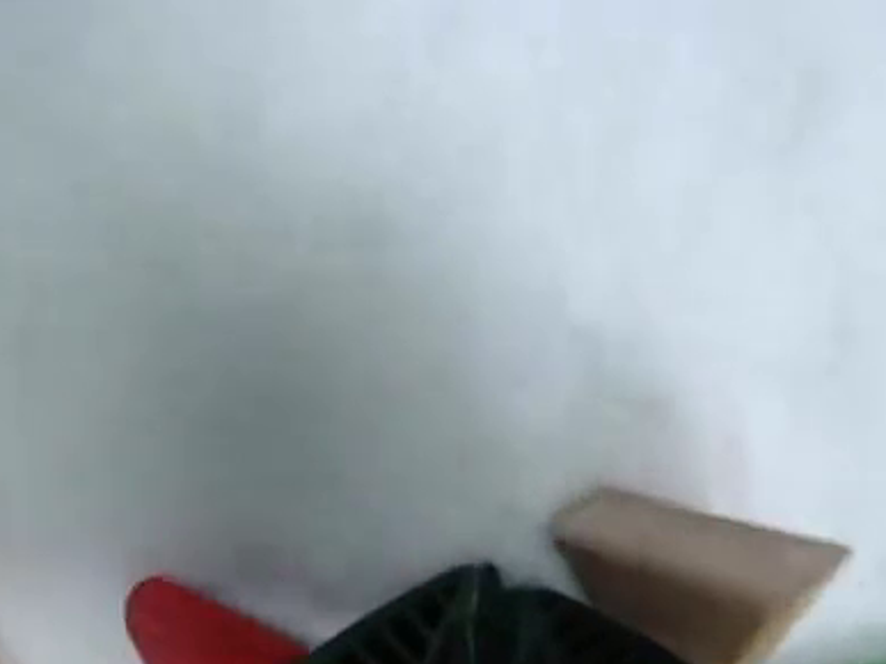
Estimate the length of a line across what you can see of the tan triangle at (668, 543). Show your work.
Physical size ≈ 2.9 cm
Edge pixels: (591, 495), (792, 622)
Apparent size = √((792 − 591)² + (622 − 495)²) = 238 px
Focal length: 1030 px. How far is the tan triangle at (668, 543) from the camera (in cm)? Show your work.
Distance from the camera = focal length × physical size ÷ apparent size = 1030 × 2.9 ÷ 238 = 12.6 cm
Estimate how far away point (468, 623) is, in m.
0.117
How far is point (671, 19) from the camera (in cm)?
10.0
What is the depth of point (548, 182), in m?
0.109
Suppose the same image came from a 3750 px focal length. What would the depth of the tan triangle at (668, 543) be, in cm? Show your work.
Distance from the camera = focal length × physical size ÷ apparent size = 3750 × 2.9 ÷ 238 = 45.7 cm
